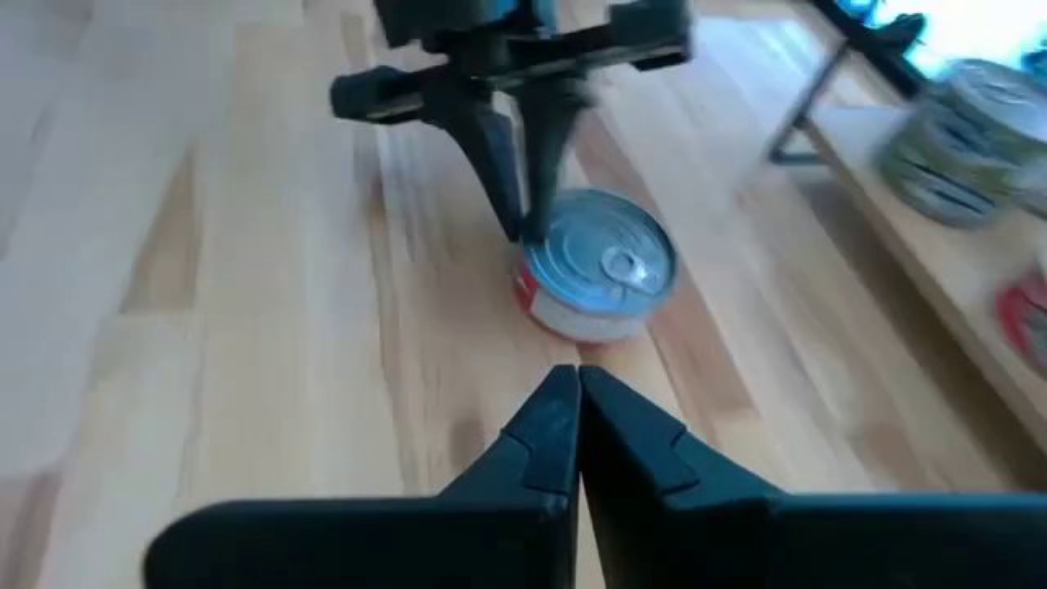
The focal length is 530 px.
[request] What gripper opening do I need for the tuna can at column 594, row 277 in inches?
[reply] around 2.6 in
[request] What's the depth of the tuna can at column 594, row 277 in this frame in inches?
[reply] around 10.6 in
